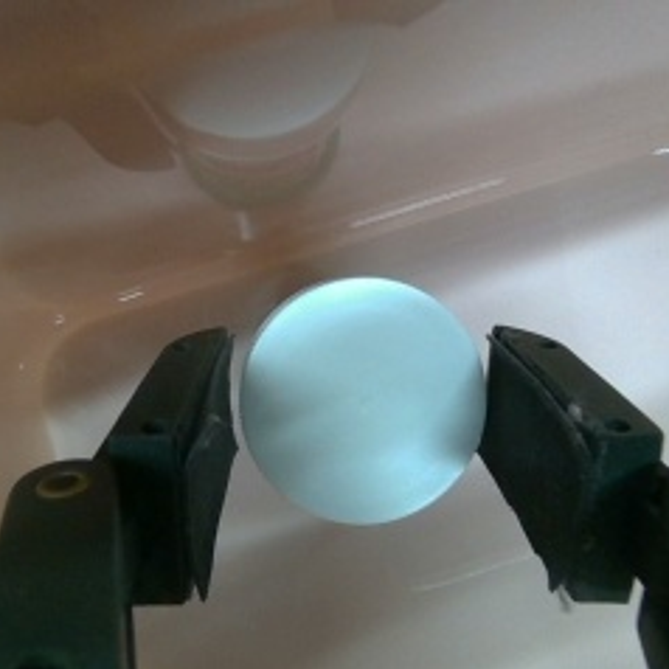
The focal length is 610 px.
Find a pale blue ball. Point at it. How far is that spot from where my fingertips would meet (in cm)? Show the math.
Where the fingertips would meet: pixel (353, 378), depth ≈ 11.4 cm
Pale blue ball: pixel (364, 403), depth ≈ 8.0 cm
Ahead = object depth - fingertip depth = 8.0 - 11.4 = -3.4 cm
Right of the fingertips ≈ -0.1 cm
Down from the fingertips ≈ 0.1 cm
Total distance = sqrt(ahead^2 + right^2 + down^2) = sqrt((-3.4)^2 + (-0.1)^2 + 0.1^2) = 3.4 cm
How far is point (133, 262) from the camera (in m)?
0.146
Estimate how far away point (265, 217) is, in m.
0.148
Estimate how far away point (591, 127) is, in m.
0.153
